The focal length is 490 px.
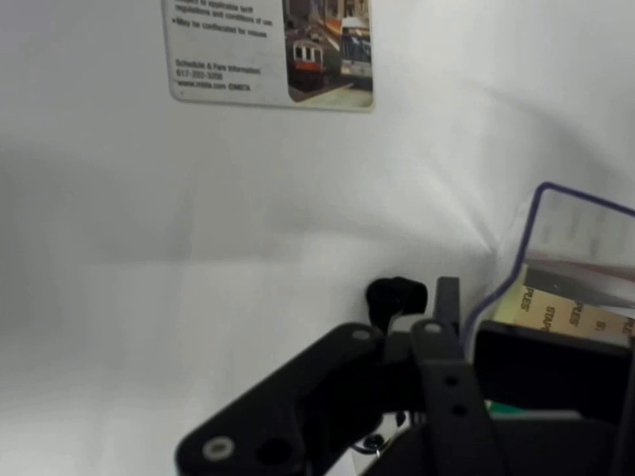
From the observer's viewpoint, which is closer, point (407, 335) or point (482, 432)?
point (482, 432)

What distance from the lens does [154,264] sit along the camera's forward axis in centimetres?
16.5

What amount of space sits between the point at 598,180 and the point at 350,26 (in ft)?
0.65

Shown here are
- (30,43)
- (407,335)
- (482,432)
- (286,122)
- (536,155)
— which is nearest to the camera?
(482,432)

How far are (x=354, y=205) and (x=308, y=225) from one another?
2.3cm

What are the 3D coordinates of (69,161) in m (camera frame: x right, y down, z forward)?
(-0.073, -0.023, 0.151)

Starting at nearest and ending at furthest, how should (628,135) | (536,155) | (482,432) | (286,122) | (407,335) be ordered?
(482,432) < (407,335) < (286,122) < (536,155) < (628,135)

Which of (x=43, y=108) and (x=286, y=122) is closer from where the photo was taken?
(x=43, y=108)

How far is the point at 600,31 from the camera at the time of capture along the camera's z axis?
11.17 inches

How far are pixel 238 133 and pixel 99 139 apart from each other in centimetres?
4.4

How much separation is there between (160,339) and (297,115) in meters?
0.09

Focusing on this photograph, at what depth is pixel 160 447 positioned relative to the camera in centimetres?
17.0

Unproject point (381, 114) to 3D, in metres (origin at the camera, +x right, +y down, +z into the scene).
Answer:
(0.027, -0.053, 0.206)

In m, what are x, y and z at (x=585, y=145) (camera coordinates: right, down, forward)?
(0.164, -0.057, 0.284)

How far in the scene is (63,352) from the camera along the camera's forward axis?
0.15 metres

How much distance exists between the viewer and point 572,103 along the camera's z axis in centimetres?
27.5

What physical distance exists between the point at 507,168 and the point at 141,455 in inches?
8.24

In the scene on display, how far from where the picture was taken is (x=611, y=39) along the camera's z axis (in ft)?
0.96

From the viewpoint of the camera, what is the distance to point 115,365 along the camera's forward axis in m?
0.16

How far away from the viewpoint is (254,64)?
17.6cm

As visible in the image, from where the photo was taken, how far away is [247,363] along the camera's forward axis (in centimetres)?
18.4

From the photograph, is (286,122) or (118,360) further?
(286,122)

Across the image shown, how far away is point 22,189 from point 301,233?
0.295 feet
